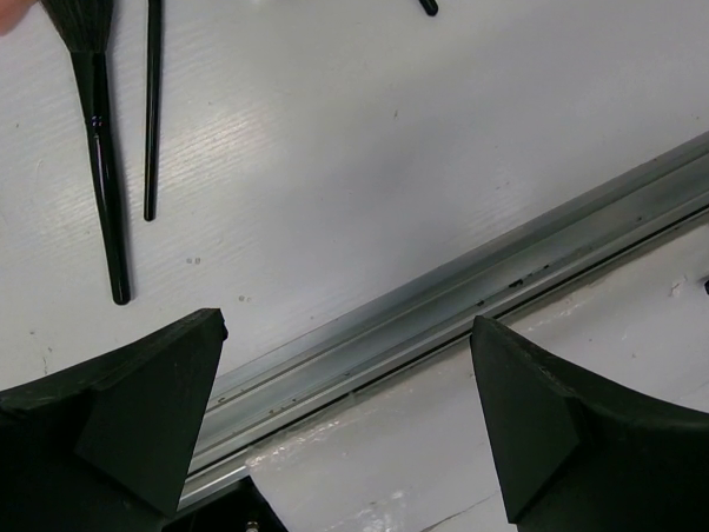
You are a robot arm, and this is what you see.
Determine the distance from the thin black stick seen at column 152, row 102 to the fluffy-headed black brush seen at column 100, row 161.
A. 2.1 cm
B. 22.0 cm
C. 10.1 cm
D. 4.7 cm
D

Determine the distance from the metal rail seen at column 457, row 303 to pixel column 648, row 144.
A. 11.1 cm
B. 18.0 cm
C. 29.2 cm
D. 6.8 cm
B

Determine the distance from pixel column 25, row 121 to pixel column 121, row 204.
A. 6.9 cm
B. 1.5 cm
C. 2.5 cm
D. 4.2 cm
A

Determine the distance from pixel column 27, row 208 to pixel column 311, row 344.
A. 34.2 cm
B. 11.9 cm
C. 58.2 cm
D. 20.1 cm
D

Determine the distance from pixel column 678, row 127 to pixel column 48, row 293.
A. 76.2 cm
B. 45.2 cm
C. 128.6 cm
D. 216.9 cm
B

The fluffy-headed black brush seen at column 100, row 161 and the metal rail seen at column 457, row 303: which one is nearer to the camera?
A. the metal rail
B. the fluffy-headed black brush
B

